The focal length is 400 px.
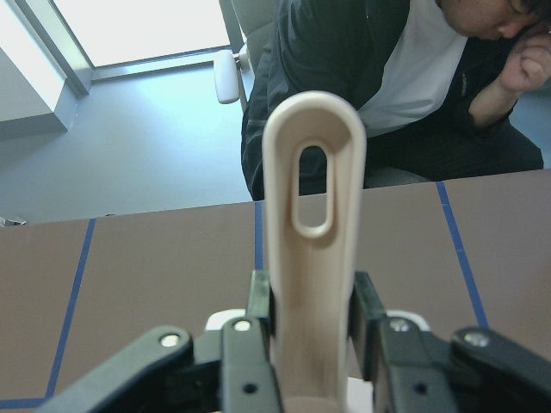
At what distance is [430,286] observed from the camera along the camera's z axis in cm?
43.5

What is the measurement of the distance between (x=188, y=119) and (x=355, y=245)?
169.0cm

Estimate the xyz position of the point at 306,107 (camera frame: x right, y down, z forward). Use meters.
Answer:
(0.008, -0.029, 0.120)

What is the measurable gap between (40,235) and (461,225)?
1.842 feet

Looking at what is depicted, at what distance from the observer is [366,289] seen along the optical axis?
5.35 inches

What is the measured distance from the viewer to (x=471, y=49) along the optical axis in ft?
2.64

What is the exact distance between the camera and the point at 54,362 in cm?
45.3

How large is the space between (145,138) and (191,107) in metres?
0.24

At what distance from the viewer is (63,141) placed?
176.8 cm

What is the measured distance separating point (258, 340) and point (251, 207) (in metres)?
0.43

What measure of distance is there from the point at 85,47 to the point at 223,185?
1061mm

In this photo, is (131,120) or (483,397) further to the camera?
(131,120)

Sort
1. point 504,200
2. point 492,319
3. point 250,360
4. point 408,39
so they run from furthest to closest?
1. point 408,39
2. point 504,200
3. point 492,319
4. point 250,360

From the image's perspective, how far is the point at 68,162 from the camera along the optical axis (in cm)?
168.3

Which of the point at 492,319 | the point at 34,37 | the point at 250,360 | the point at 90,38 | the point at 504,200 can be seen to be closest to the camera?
the point at 250,360

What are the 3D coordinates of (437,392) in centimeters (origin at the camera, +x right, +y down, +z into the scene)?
(3.2, 3.8, 8.0)

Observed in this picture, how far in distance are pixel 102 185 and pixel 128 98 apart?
1.731ft

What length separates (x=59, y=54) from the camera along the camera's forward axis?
1743 mm

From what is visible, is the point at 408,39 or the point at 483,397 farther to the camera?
the point at 408,39

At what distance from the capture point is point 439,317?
41.5 centimetres

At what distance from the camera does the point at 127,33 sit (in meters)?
1.84

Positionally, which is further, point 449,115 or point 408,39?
point 449,115

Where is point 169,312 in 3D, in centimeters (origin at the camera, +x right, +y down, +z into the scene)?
(-12.9, 12.6, 46.6)
